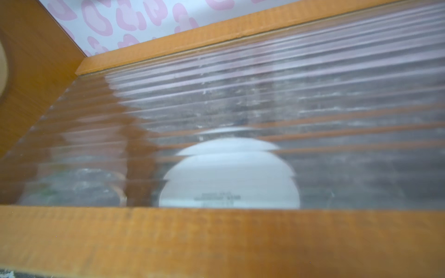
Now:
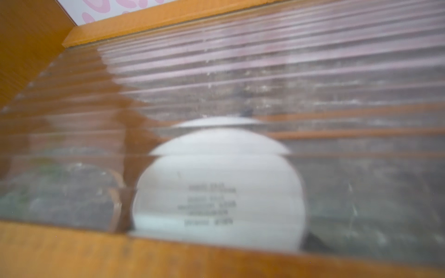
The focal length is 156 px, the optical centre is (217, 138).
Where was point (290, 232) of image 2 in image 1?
moved
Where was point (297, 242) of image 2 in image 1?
moved
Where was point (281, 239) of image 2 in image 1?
moved
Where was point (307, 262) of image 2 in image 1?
on the gripper
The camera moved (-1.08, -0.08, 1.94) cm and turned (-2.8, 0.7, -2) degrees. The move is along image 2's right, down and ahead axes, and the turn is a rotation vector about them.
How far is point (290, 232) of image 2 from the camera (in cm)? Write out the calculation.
Same point in image 1: it moved, so can't triangulate
Depth ≈ 8.2 cm
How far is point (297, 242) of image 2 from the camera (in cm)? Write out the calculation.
Same point in image 1: it moved, so can't triangulate
Depth ≈ 7.6 cm
